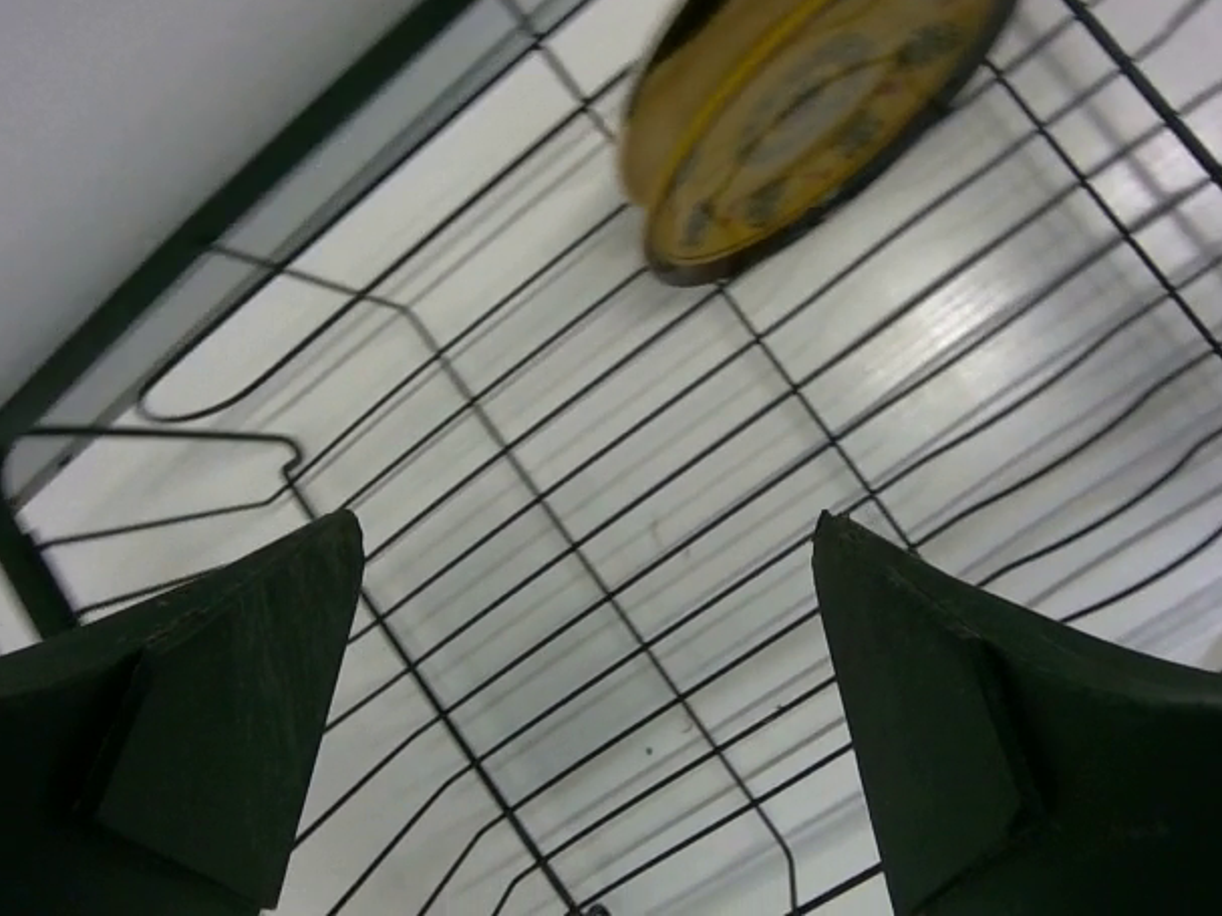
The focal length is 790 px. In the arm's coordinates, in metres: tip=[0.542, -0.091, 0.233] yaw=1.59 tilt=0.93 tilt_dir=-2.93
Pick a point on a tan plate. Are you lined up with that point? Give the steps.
Tan plate: pixel (788, 91)
Going straight down, the gripper lands at: (719, 492)
Gap right in the image: about 0.037 m
Gap up in the image: about 0.131 m
Image right, in the arm's axes = (cos(yaw), sin(yaw)) = (cos(1.59), sin(1.59)) = (-0.019, 1.000)
Image up, in the arm's axes = (-sin(yaw), cos(yaw)) = (-1.000, -0.019)
Move = gap right * image right + gap up * image up = 0.037 * (-0.019, 1.000) + 0.131 * (-1.000, -0.019) = (-0.132, 0.035) m
Target = tip + move = (0.542, -0.091) + (-0.132, 0.035) = (0.410, -0.056) m
Distance to move = sqrt((-0.132)^2 + 0.035^2) = 0.137 m
Lined up (within 0.02 m)? 0.137 >= 0.02, so no
